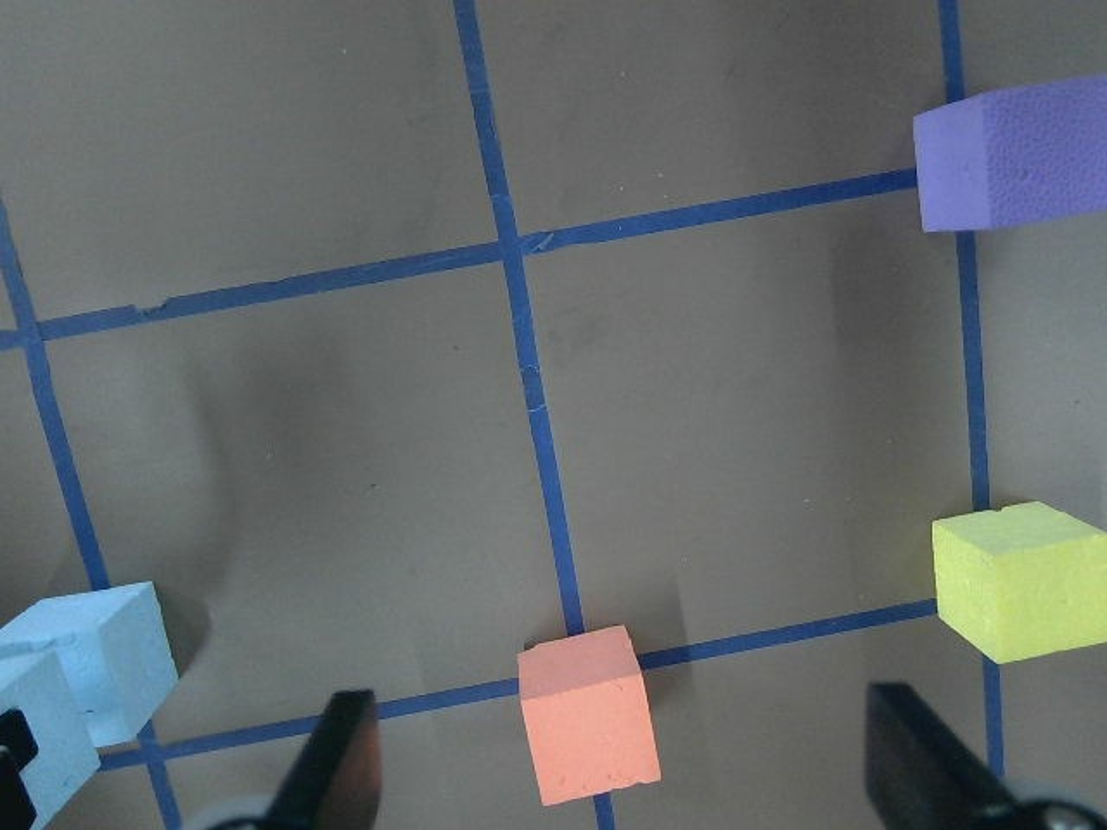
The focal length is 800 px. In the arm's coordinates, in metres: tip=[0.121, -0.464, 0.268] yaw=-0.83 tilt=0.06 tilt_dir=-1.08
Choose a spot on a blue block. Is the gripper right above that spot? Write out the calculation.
Blue block: pixel (106, 635)
Spot straight below the gripper: (551, 459)
Gap right in the image: about -0.216 m
Gap up in the image: about -0.068 m
Image right, in the arm's axes = (cos(yaw), sin(yaw)) = (cos(-0.83), sin(-0.83)) = (0.675, -0.738)
Image up, in the arm's axes = (-sin(yaw), cos(yaw)) = (0.738, 0.675)
Move = gap right * image right + gap up * image up = -0.216 * (0.675, -0.738) + (-0.068) * (0.738, 0.675) = (-0.196, 0.114) m
Target = tip + move = (0.121, -0.464) + (-0.196, 0.114) = (-0.075, -0.350) m
Distance to move = sqrt((-0.196)^2 + 0.114^2) = 0.227 m
Lined up (within 0.02 m)? 0.227 >= 0.02, so no
